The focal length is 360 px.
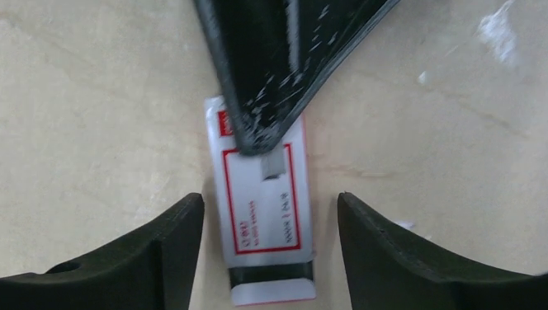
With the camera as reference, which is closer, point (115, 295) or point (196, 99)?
point (115, 295)

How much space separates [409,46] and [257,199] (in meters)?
0.087

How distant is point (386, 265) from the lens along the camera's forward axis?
84 millimetres

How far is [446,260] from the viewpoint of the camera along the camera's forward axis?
0.077 meters

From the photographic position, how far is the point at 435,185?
15.4cm

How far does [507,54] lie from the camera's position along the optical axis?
0.478 ft

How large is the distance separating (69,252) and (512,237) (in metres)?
0.200

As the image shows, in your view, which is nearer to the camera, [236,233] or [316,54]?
[316,54]

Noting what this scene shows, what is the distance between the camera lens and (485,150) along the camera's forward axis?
0.152 metres

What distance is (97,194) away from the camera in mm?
157

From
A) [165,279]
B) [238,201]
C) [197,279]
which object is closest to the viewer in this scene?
[165,279]

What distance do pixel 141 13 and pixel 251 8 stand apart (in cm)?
7.6

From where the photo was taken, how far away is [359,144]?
152 millimetres

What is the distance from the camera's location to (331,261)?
160 mm

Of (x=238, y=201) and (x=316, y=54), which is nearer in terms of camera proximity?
(x=316, y=54)

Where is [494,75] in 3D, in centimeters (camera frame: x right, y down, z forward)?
(9.1, -3.3, 14.7)

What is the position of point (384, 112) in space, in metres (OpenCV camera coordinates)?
(0.046, -0.018, 0.150)

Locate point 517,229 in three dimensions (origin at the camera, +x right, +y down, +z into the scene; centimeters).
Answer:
(10.8, 3.3, 15.7)

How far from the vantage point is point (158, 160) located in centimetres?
15.5

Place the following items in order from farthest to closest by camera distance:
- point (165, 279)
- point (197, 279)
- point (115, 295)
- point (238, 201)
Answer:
1. point (197, 279)
2. point (238, 201)
3. point (165, 279)
4. point (115, 295)

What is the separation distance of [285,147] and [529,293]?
99 mm

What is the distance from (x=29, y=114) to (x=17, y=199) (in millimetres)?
39
